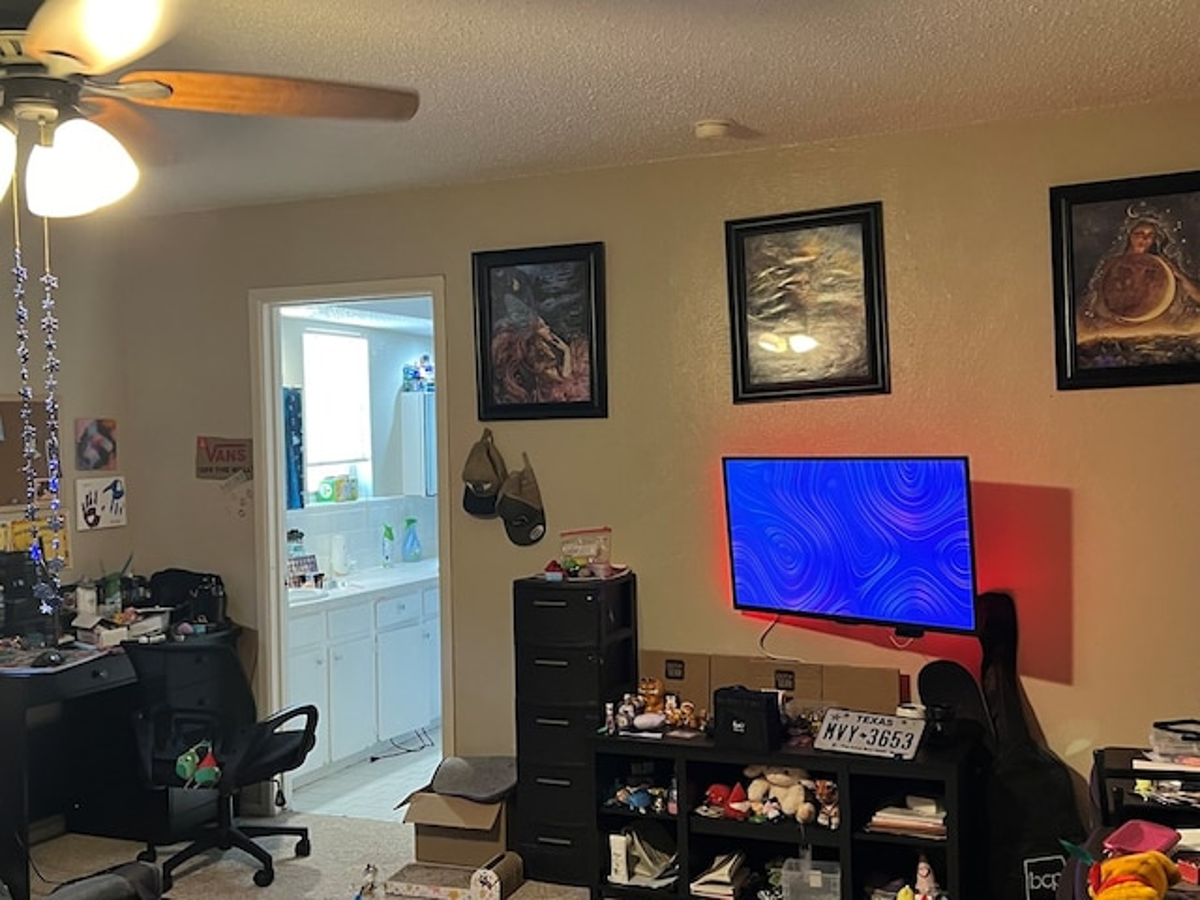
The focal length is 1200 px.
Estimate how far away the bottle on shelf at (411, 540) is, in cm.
656.2
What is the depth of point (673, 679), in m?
4.105
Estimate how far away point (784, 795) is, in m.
3.577
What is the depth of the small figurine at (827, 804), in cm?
351.2
